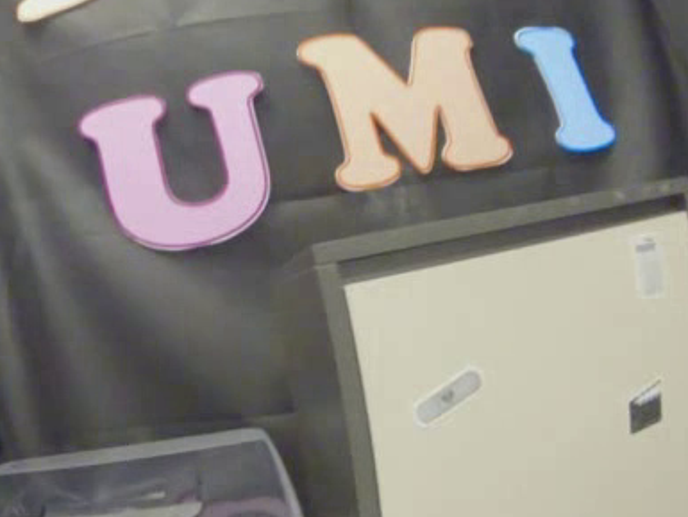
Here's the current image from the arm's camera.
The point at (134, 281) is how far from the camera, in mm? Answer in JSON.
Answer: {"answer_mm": 707}
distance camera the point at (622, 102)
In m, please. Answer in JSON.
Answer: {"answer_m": 0.969}
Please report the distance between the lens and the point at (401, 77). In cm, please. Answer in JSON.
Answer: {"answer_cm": 83.8}
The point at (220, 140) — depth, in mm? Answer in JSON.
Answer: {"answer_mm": 753}
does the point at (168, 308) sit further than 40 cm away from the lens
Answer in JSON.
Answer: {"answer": true}
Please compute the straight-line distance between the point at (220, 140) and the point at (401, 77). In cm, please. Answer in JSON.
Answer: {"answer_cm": 29.5}
